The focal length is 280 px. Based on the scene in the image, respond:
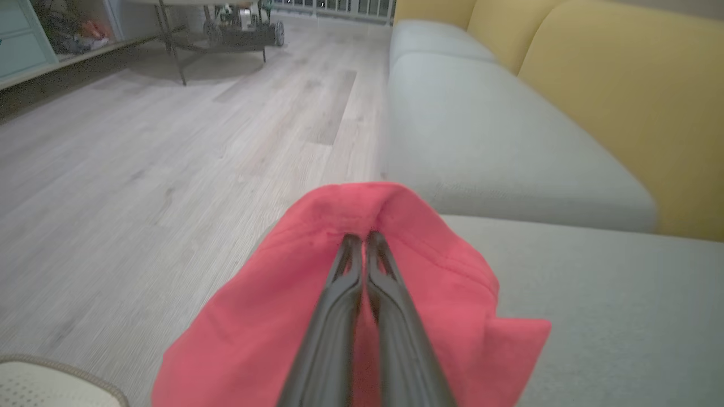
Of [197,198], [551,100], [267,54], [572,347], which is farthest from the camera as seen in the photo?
[267,54]

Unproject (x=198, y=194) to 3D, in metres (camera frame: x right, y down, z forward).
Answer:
(-0.568, -0.074, 0.954)

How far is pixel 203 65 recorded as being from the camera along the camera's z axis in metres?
1.942

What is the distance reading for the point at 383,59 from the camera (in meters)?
2.566

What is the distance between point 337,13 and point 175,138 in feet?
10.129

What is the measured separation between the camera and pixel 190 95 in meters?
1.547

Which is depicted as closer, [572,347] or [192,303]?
[572,347]

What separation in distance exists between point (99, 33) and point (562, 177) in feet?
8.305

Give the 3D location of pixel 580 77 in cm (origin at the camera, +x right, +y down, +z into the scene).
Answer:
(77.7, -48.9, 94.4)

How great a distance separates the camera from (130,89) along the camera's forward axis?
153.6 centimetres

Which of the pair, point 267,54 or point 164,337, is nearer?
point 164,337

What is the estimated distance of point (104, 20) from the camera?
1.594 meters

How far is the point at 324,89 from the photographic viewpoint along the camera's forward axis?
1827 millimetres

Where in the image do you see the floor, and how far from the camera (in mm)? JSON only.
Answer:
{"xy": [141, 169], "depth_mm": 1021}

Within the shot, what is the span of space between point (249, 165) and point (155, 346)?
712mm

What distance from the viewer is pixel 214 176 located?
3.390 feet

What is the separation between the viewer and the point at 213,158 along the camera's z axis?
1114 millimetres

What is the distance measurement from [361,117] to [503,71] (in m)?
0.727
